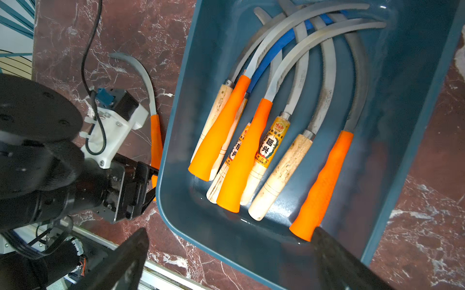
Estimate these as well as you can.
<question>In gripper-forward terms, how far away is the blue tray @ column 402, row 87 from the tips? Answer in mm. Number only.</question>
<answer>115</answer>
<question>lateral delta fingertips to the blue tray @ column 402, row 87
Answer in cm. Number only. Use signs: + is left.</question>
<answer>-18.0</answer>
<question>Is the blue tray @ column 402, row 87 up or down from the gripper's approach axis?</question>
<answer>up</answer>
